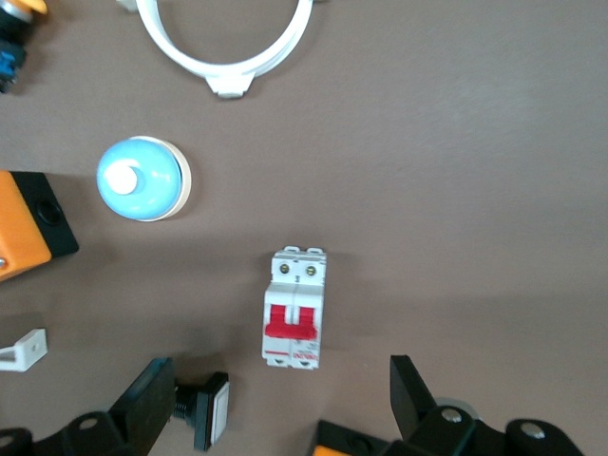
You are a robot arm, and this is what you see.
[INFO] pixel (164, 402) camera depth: 0.139 m
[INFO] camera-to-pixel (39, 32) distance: 0.278 m
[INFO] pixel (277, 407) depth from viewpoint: 0.306 m
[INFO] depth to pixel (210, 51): 0.272 m
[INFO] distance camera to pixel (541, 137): 0.262 m
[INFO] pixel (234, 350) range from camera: 0.303 m
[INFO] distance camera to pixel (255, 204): 0.285 m
